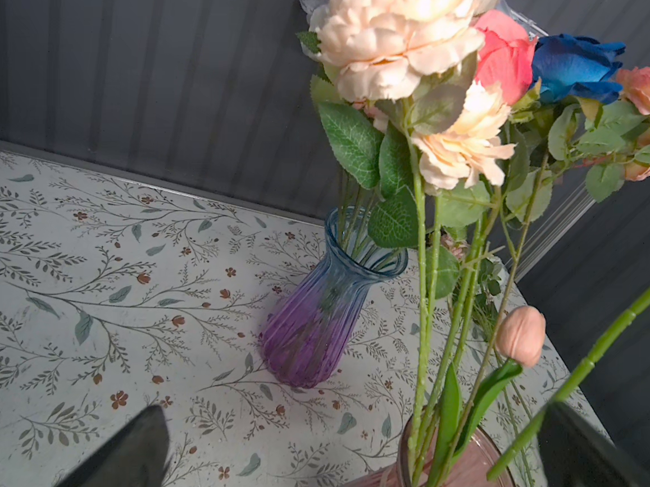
d_depth(pixel (241, 160), pixel (289, 418)) (cm): 20
real distance pixel (241, 160) to pixel (380, 395) (cm): 43
pixel (157, 382) range from camera (cm): 45
depth order pixel (3, 355) vs pixel (380, 395) - farther: pixel (380, 395)
range to pixel (113, 114) (cm): 60
spatial distance pixel (113, 114) to pixel (157, 382) (cm): 39
